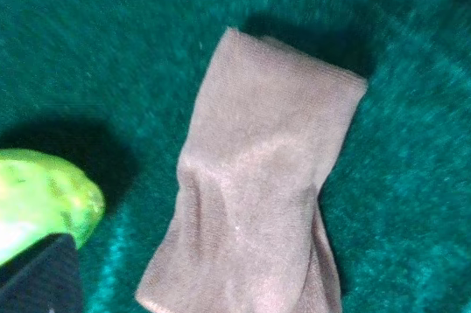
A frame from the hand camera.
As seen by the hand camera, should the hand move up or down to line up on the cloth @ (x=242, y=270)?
down
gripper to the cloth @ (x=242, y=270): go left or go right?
left
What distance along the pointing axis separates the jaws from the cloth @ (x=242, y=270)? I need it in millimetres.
125 millimetres
